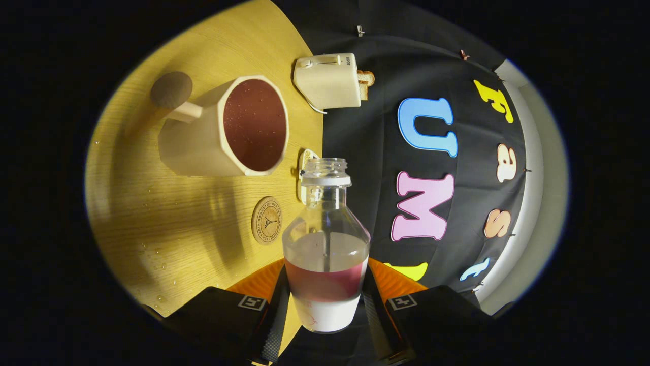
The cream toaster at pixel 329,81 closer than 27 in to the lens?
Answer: yes
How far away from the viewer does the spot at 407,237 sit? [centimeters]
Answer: approx. 70.4 cm
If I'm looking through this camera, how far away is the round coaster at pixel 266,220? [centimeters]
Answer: approx. 26.4 cm
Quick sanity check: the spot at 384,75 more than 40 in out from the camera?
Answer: no
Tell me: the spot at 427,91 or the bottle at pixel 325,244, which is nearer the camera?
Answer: the bottle at pixel 325,244
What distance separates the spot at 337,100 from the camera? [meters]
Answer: approx. 0.425 m
